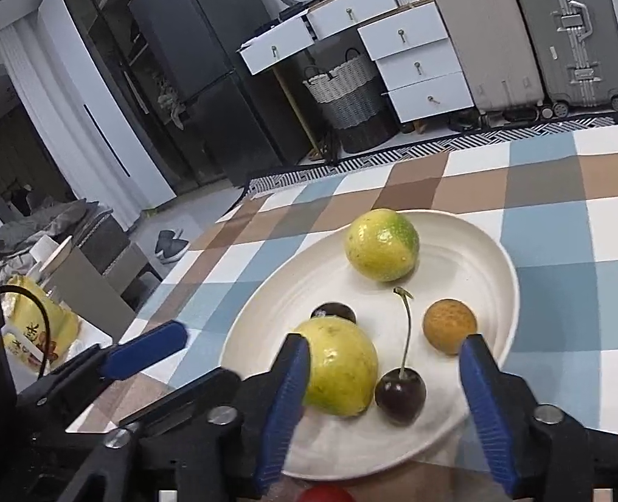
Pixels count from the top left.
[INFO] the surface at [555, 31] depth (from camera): 91.6 cm
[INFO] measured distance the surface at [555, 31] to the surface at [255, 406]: 142.5 cm
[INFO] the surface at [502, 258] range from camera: 18.2 cm
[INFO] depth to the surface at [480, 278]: 20.6 cm
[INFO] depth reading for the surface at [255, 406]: 8.6 cm
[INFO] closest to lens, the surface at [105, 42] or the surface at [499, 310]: the surface at [499, 310]
